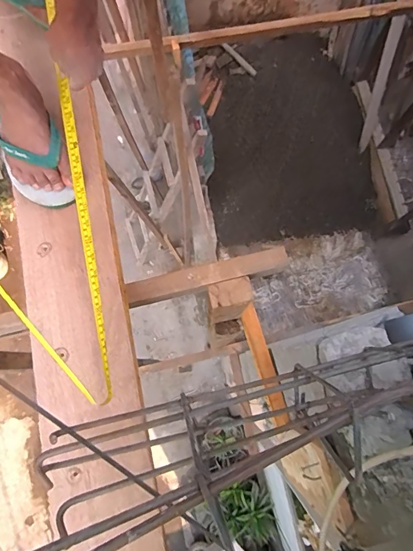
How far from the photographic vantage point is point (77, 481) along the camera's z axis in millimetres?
586

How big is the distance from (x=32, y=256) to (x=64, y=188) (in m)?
0.120

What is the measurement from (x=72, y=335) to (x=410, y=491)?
1.709ft

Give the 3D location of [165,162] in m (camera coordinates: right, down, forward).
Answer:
(-0.289, -0.794, 2.855)

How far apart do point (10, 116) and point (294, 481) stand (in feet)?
3.174

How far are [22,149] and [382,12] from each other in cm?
237.8

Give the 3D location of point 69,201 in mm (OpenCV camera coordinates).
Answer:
(-222, -120, 658)

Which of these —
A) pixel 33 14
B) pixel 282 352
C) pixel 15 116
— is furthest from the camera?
pixel 282 352

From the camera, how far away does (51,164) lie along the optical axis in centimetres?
64.0

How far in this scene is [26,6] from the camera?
2.309 feet

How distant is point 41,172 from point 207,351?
51.27 inches

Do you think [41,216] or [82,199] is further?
[41,216]

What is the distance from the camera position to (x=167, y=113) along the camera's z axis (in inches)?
66.72

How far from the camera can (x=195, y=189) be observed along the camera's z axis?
2.081 metres

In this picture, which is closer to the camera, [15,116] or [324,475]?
[15,116]

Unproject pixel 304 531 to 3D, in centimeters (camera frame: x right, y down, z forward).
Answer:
(38.5, 100.6, 159.5)

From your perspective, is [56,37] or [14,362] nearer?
[56,37]

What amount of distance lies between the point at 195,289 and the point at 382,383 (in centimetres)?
33.1

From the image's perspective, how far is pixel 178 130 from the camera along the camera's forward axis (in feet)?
6.089

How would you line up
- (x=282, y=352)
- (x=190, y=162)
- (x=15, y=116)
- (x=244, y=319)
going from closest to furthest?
(x=15, y=116) → (x=282, y=352) → (x=244, y=319) → (x=190, y=162)

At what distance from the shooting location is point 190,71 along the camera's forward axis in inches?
99.49

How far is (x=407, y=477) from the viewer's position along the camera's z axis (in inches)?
21.07

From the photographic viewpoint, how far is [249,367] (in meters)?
1.621
